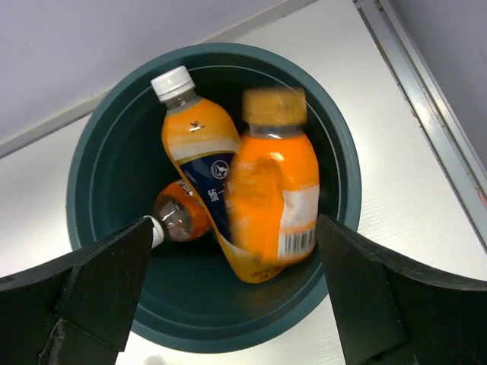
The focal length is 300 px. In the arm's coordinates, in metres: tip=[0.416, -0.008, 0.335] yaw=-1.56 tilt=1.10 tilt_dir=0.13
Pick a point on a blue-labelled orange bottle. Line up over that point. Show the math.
Blue-labelled orange bottle: pixel (196, 145)
Where the gripper would land: (265, 232)
Error right in the image ≈ -0.050 m
Error up in the image ≈ 0.070 m
Image right, in the arm's axes = (cos(yaw), sin(yaw)) = (cos(-1.56), sin(-1.56)) = (0.011, -1.000)
Image up, in the arm's axes = (-sin(yaw), cos(yaw)) = (1.000, 0.011)
Move = error right * image right + error up * image up = -0.050 * (0.011, -1.000) + 0.070 * (1.000, 0.011) = (0.069, 0.051) m
Goal = tip + move = (0.416, -0.008) + (0.069, 0.051) = (0.485, 0.043) m
Length of the move = sqrt(0.069^2 + 0.051^2) = 0.086 m
Lined up before the move (within 0.02 m)? 0.086 >= 0.02, so no
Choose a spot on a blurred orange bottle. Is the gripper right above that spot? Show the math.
Blurred orange bottle: pixel (275, 179)
Where the gripper would land: (265, 232)
Error right in the image ≈ 0.009 m
Error up in the image ≈ 0.042 m
Image right, in the arm's axes = (cos(yaw), sin(yaw)) = (cos(-1.56), sin(-1.56)) = (0.011, -1.000)
Image up, in the arm's axes = (-sin(yaw), cos(yaw)) = (1.000, 0.011)
Move = error right * image right + error up * image up = 0.009 * (0.011, -1.000) + 0.042 * (1.000, 0.011) = (0.042, -0.009) m
Goal = tip + move = (0.416, -0.008) + (0.042, -0.009) = (0.458, -0.017) m
Length of the move = sqrt(0.042^2 + (-0.009)^2) = 0.043 m
Lined up (within 0.02 m)? 0.043 >= 0.02, so no
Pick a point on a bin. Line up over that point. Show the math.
Bin: pixel (92, 160)
Where the gripper would land: (265, 232)
Error right in the image ≈ -0.141 m
Error up in the image ≈ 0.063 m
Image right, in the arm's axes = (cos(yaw), sin(yaw)) = (cos(-1.56), sin(-1.56)) = (0.011, -1.000)
Image up, in the arm's axes = (-sin(yaw), cos(yaw)) = (1.000, 0.011)
Move = error right * image right + error up * image up = -0.141 * (0.011, -1.000) + 0.063 * (1.000, 0.011) = (0.061, 0.142) m
Goal = tip + move = (0.416, -0.008) + (0.061, 0.142) = (0.477, 0.134) m
Length of the move = sqrt(0.061^2 + 0.142^2) = 0.155 m
Lined up before the move (within 0.02 m)? 0.155 >= 0.02, so no
